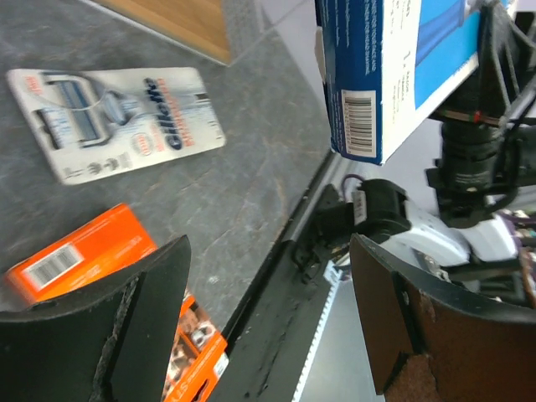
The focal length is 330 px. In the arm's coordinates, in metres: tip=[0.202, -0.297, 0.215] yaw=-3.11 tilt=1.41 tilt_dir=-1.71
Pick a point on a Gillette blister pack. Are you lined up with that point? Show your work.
Gillette blister pack: pixel (101, 125)
Where the gripper would land if it went straight down: (99, 300)
Offset right in the image: about -0.041 m
Offset up in the image: about 0.150 m
Image right, in the arm's axes = (cos(yaw), sin(yaw)) = (cos(-3.11), sin(-3.11)) = (-1.000, -0.032)
Image up, in the arm's axes = (-sin(yaw), cos(yaw)) = (0.032, -1.000)
Move = offset right * image right + offset up * image up = -0.041 * (-1.000, -0.032) + 0.150 * (0.032, -1.000) = (0.046, -0.149) m
New position = tip + move = (0.202, -0.297) + (0.046, -0.149) = (0.248, -0.446) m
Distance to move = sqrt(0.046^2 + (-0.149)^2) = 0.156 m
Lined up (within 0.02 m)? 0.156 >= 0.02, so no
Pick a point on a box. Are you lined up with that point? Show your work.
Box: pixel (397, 54)
Where the gripper would land if it went straight down: (99, 300)
Offset right in the image: about 0.014 m
Offset up in the image: about 0.078 m
Image right, in the arm's axes = (cos(yaw), sin(yaw)) = (cos(-3.11), sin(-3.11)) = (-1.000, -0.032)
Image up, in the arm's axes = (-sin(yaw), cos(yaw)) = (0.032, -1.000)
Move = offset right * image right + offset up * image up = 0.014 * (-1.000, -0.032) + 0.078 * (0.032, -1.000) = (-0.012, -0.078) m
New position = tip + move = (0.202, -0.297) + (-0.012, -0.078) = (0.190, -0.375) m
Distance to move = sqrt((-0.012)^2 + (-0.078)^2) = 0.079 m
Lined up (within 0.02 m)? 0.079 >= 0.02, so no
